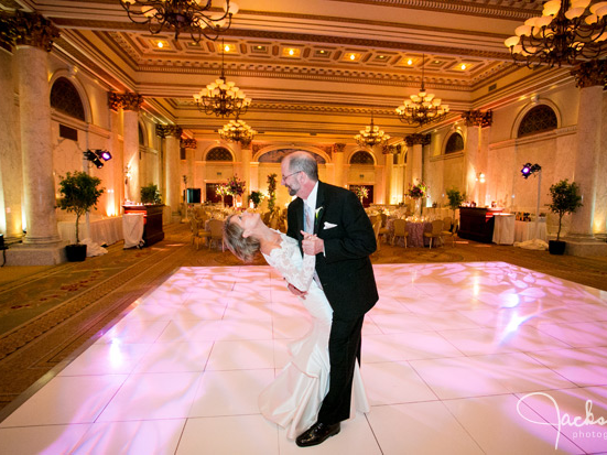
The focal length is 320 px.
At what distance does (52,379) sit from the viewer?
8.22 feet

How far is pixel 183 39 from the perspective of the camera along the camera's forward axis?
29.1ft

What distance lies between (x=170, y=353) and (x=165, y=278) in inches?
121

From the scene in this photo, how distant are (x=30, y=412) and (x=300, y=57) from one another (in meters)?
10.7

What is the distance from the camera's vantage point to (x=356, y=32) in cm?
727

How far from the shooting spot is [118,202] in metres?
11.1

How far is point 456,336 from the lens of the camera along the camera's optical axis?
3.26 meters

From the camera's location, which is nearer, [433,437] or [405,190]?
[433,437]

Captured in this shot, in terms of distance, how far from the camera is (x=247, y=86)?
11.2 metres

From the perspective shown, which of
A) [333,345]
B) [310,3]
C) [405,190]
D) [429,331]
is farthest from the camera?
[405,190]

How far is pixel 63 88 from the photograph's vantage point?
28.4 feet

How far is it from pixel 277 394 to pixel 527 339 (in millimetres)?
2690

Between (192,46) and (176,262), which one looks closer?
(176,262)

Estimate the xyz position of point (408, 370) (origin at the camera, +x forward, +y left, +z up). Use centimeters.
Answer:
(259, -85, -116)

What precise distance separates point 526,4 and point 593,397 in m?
8.61

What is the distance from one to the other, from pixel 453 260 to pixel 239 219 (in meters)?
7.16

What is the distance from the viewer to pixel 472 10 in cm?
728

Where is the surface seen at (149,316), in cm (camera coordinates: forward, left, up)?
(386, 183, -106)

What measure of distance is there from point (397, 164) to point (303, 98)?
40.4 feet

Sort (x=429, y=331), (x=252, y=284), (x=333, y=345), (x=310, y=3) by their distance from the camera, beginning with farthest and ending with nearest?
(x=310, y=3)
(x=252, y=284)
(x=429, y=331)
(x=333, y=345)

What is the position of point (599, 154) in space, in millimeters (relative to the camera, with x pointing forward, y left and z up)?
(8281, -7778, 1904)

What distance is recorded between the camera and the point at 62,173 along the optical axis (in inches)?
343
